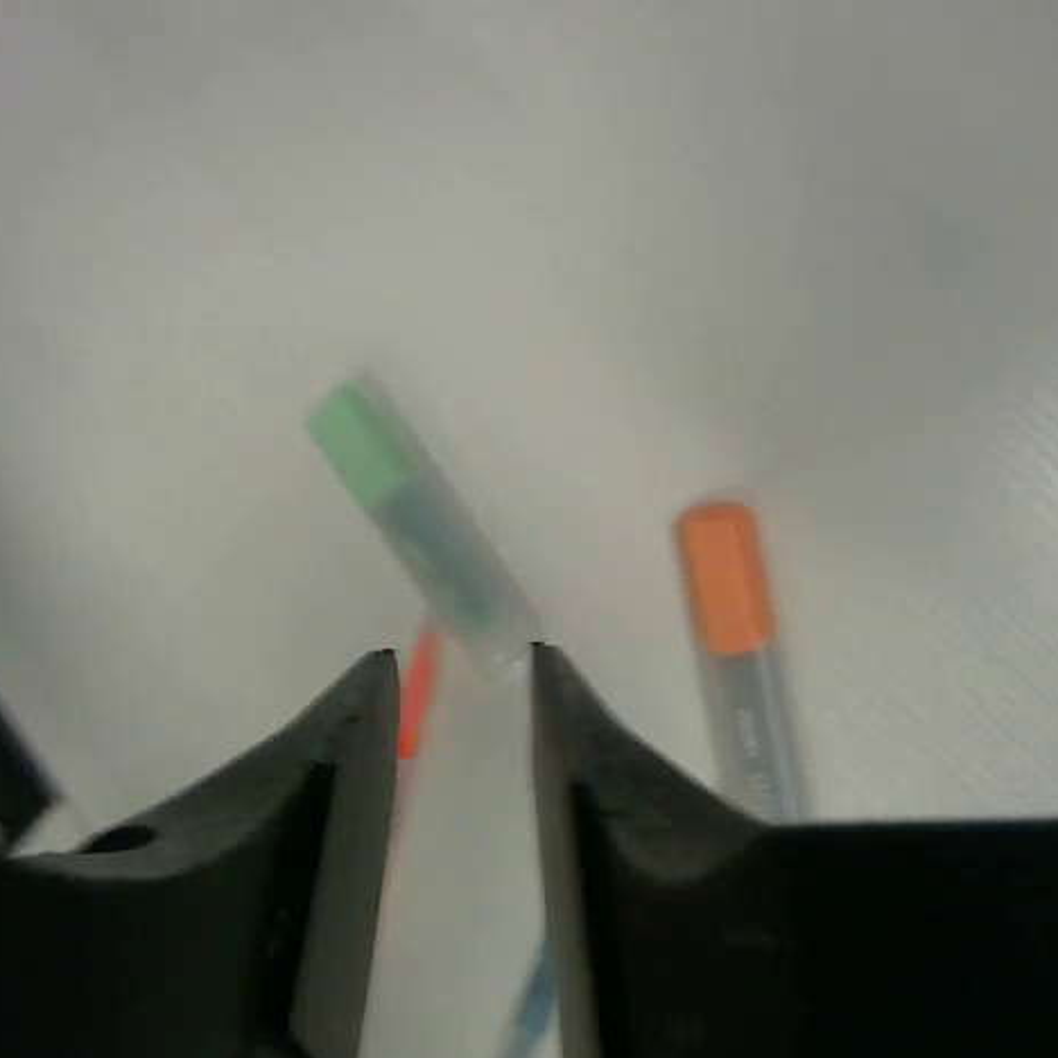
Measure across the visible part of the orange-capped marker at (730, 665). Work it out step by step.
Actual size: about 2.2 cm
Endpoints: (704, 670), (775, 657)
Apparent size = sqrt((775 - 704)^2 + (670 - 657)^2) = 72 px
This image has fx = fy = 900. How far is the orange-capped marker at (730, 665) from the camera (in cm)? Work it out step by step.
Distance = focal length * actual size / apparent size = 900 * 2.2 / 72 = 27.5 cm
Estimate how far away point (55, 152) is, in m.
0.407
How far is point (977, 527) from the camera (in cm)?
25.2
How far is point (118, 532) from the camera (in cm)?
38.8
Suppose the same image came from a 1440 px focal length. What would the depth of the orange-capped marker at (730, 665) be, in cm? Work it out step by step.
Distance = focal length * actual size / apparent size = 1440 * 2.2 / 72 = 44.0 cm
